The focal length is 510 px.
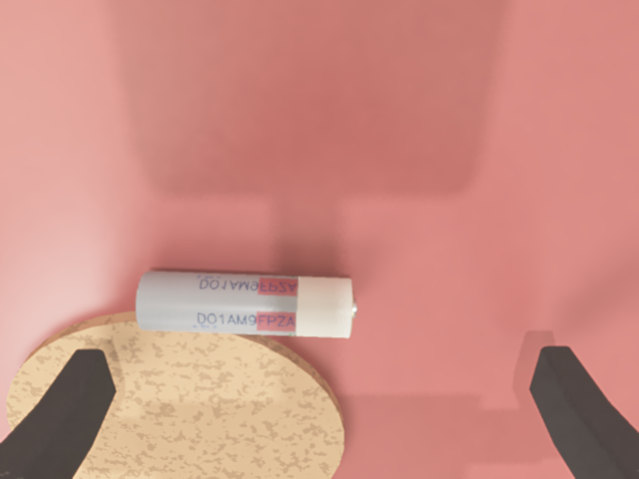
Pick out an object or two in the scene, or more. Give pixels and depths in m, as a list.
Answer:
- coaster (194, 404): 0.152 m
- battery (246, 304): 0.118 m

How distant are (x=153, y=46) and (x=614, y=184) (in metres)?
0.101

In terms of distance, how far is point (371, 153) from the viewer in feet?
0.361

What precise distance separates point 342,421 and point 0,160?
0.382ft

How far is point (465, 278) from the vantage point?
12.9 cm

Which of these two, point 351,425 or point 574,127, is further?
point 351,425

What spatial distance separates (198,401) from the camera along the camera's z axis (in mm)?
151

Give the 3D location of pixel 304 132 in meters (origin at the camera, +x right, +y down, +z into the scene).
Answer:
(-0.003, -0.022, 0.108)

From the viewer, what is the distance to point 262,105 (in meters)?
0.104

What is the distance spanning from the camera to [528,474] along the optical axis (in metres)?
0.178

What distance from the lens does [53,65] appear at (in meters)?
0.100

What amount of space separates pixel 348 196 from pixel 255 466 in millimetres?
104

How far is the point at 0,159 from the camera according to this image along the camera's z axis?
0.111 metres

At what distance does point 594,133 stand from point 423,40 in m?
0.042

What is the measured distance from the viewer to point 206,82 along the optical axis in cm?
10.2

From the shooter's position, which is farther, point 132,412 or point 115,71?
point 132,412

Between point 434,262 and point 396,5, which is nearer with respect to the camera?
point 396,5

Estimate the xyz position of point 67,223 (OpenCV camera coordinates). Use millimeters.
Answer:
(-59, -4, 121)
